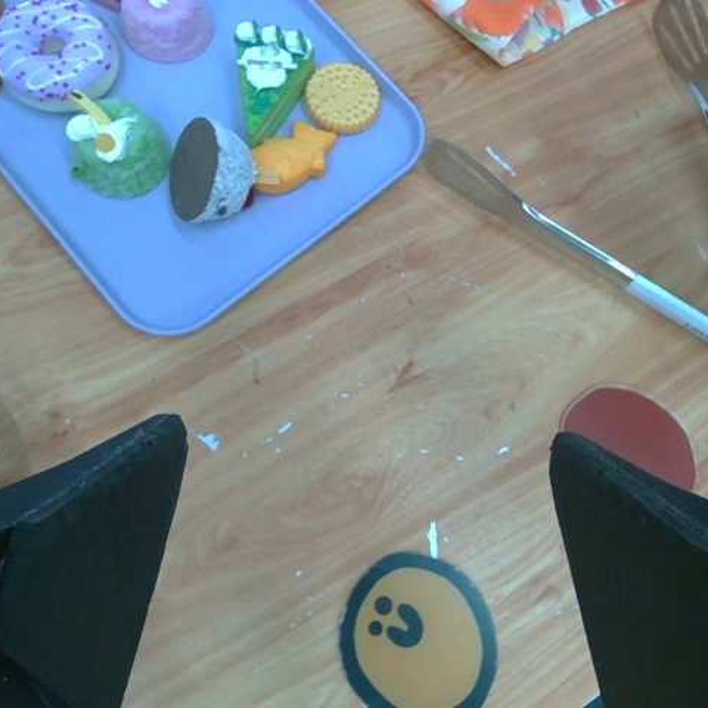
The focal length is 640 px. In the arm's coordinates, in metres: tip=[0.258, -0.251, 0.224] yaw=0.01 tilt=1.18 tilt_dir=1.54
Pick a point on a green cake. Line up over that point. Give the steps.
Green cake: pixel (120, 148)
Where the gripper would land: (333, 506)
Gap right in the image ≈ -0.127 m
Gap up in the image ≈ 0.186 m
Image right, in the arm's axes = (cos(yaw), sin(yaw)) = (cos(0.01), sin(0.01)) = (1.000, 0.010)
Image up, in the arm's axes = (-sin(yaw), cos(yaw)) = (-0.010, 1.000)
Move = gap right × image right + gap up × image up = -0.127 × (1.000, 0.010) + 0.186 × (-0.010, 1.000) = (-0.129, 0.185) m
Target = tip + move = (0.258, -0.251) + (-0.129, 0.185) = (0.129, -0.066) m
Distance to move = √((-0.129)² + 0.185²) = 0.226 m
Already lined up (within 0.02 m)? 0.226 ≥ 0.02, so no
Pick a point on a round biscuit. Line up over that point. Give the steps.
Round biscuit: pixel (341, 96)
Where the gripper would land: (333, 506)
Gap right in the image ≈ -0.006 m
Gap up in the image ≈ 0.248 m
Image right, in the arm's axes = (cos(yaw), sin(yaw)) = (cos(0.01), sin(0.01)) = (1.000, 0.010)
Image up, in the arm's axes = (-sin(yaw), cos(yaw)) = (-0.010, 1.000)
Move = gap right × image right + gap up × image up = -0.006 × (1.000, 0.010) + 0.248 × (-0.010, 1.000) = (-0.008, 0.248) m
Target = tip + move = (0.258, -0.251) + (-0.008, 0.248) = (0.250, -0.003) m
Distance to move = √((-0.008)² + 0.248²) = 0.248 m
Already lined up (within 0.02 m)? 0.248 ≥ 0.02, so no
